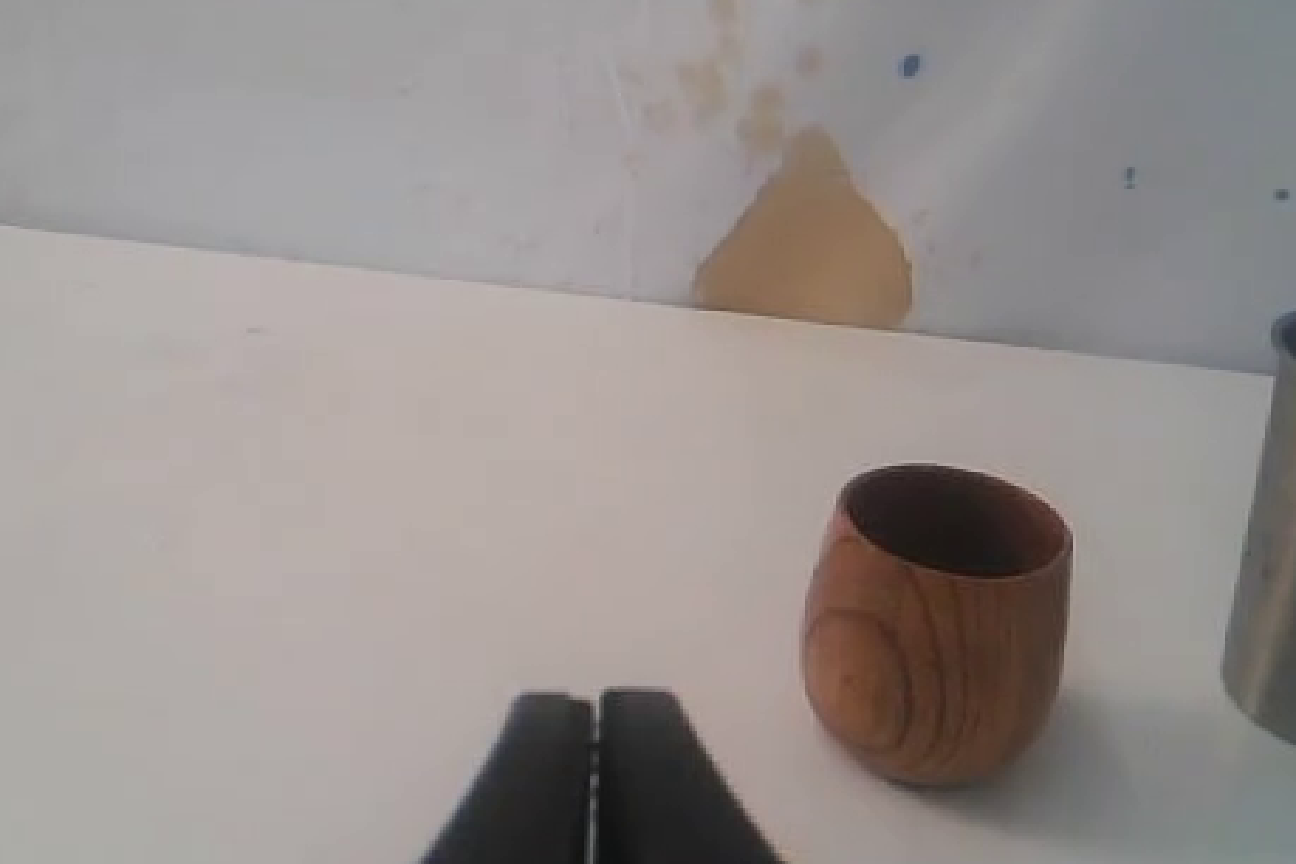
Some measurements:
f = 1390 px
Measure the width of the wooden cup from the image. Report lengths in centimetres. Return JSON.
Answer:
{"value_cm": 7.1}
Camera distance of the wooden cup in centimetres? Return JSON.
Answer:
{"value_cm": 42.4}
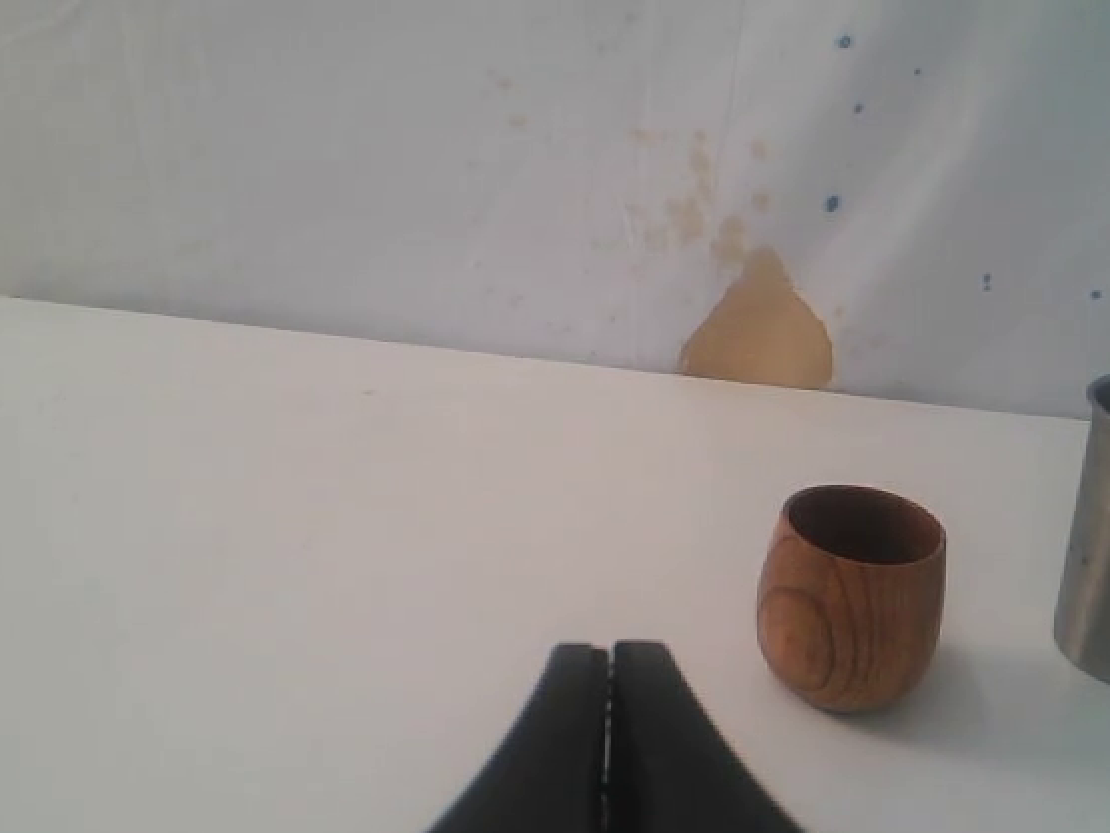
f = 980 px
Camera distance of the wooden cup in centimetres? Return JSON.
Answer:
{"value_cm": 30.4}
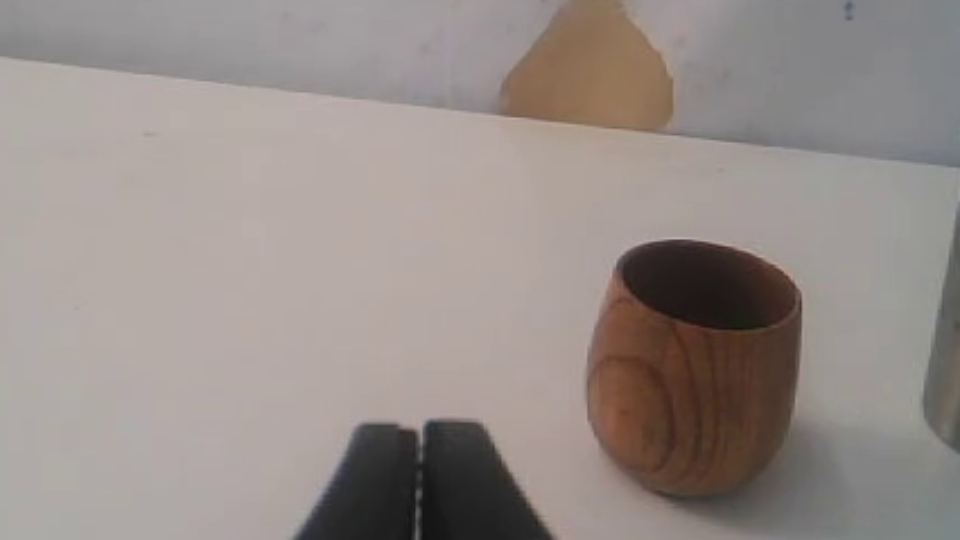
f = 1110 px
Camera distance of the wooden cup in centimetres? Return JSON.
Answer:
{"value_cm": 37.1}
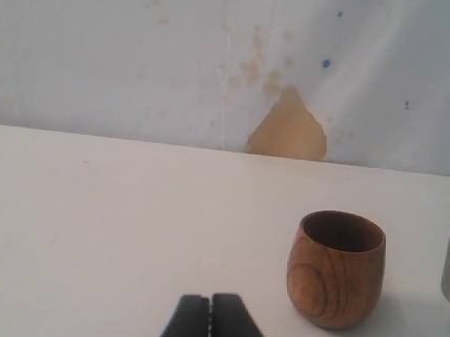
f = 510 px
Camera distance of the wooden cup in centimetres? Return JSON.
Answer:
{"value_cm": 30.3}
